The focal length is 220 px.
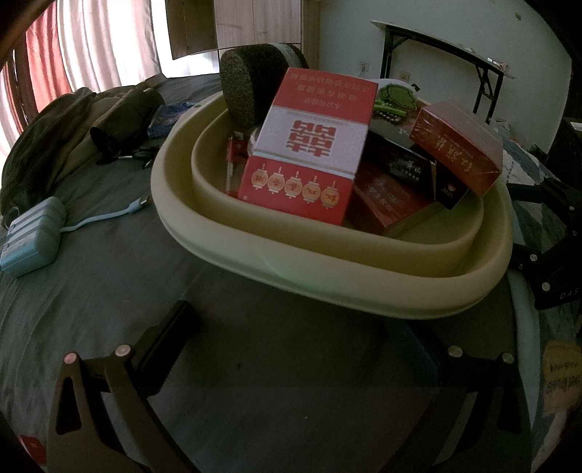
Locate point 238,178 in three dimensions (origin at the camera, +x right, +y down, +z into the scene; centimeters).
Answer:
(-3.6, -4.2, 14.9)

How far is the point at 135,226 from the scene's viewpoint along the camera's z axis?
0.140 meters

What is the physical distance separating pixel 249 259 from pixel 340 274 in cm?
3.0

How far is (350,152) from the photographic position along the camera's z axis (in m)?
0.097

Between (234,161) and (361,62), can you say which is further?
(361,62)

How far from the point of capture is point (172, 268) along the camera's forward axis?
4.76 inches

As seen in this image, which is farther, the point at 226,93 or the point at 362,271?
the point at 226,93

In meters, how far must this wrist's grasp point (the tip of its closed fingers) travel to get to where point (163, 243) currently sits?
0.088

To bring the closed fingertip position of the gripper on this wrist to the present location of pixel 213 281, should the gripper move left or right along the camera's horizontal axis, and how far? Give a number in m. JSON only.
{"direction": "left", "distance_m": 0.041}

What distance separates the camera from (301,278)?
69 millimetres

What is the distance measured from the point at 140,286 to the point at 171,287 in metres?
0.024

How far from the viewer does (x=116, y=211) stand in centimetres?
14.9

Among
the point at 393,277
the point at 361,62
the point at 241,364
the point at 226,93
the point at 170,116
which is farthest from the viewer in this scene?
the point at 361,62

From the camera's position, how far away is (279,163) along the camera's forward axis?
10.4 cm

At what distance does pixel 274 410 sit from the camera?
0.261ft

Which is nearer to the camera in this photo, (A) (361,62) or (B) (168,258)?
(B) (168,258)

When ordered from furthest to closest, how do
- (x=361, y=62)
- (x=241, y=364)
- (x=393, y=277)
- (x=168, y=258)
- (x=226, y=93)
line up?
(x=361, y=62) → (x=226, y=93) → (x=168, y=258) → (x=241, y=364) → (x=393, y=277)

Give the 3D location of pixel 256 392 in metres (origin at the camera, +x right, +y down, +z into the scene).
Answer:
(-0.015, 0.071, 0.085)

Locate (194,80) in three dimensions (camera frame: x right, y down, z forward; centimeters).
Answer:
(-19.2, -32.0, 33.7)

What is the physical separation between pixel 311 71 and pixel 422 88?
2091 millimetres

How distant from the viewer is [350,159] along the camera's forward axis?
0.097 meters

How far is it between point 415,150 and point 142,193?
0.208 meters

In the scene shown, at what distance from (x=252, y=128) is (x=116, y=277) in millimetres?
145

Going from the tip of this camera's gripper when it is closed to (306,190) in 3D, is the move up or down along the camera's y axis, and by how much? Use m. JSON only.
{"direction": "up", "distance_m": 0.057}

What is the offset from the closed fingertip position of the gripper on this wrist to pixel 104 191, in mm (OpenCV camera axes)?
(-185, -82, 33)

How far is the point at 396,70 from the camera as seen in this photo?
1.349m

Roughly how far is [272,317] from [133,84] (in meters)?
2.147
